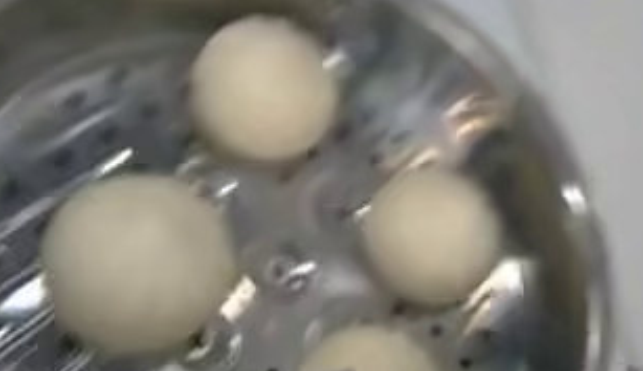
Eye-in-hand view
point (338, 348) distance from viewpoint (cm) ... 31.8
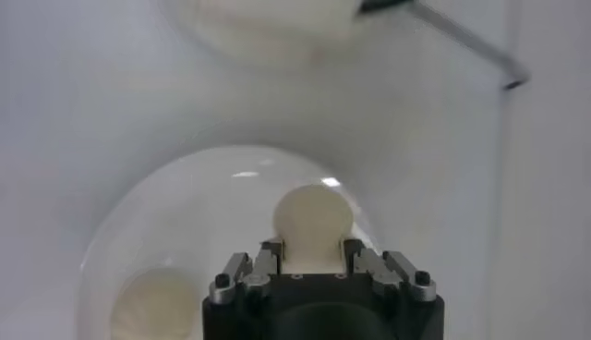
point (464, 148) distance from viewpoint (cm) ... 41.1
